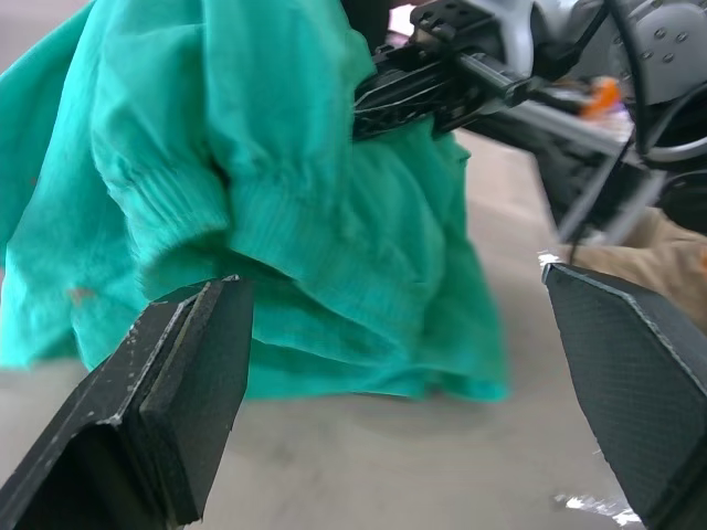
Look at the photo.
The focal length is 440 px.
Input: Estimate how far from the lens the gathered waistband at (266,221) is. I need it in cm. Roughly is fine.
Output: 12 cm.
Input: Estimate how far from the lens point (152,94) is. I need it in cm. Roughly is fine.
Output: 11 cm.
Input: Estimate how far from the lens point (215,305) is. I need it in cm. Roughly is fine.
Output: 7 cm.
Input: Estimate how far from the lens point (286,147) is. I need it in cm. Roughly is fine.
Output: 12 cm.
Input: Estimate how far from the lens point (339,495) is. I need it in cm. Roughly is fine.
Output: 17 cm.
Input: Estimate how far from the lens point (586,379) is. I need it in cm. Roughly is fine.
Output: 8 cm.
